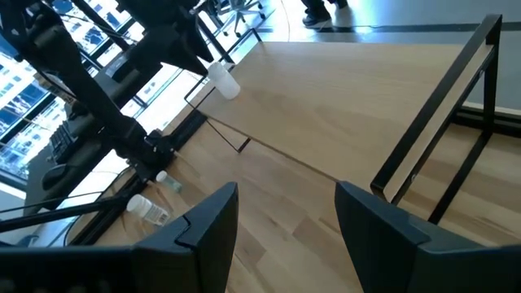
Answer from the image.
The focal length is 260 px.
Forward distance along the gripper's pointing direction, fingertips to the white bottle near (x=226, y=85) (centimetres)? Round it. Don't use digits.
Thirty-six centimetres.
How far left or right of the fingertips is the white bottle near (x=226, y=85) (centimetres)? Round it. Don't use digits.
Left: eight centimetres.
